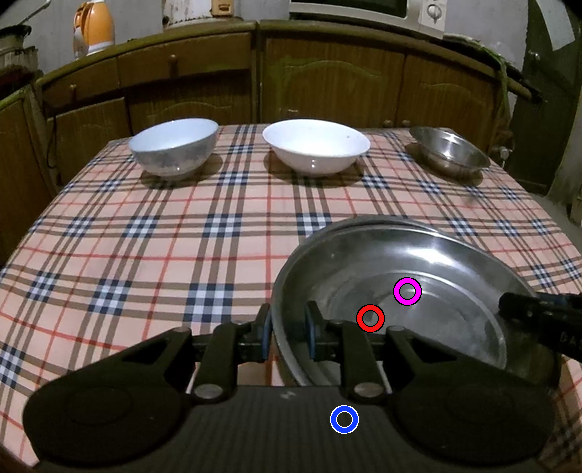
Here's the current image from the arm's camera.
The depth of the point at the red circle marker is 19 cm.
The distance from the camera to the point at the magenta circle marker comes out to 21 cm.
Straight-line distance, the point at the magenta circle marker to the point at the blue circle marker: 18 cm.
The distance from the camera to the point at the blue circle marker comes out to 5 cm.
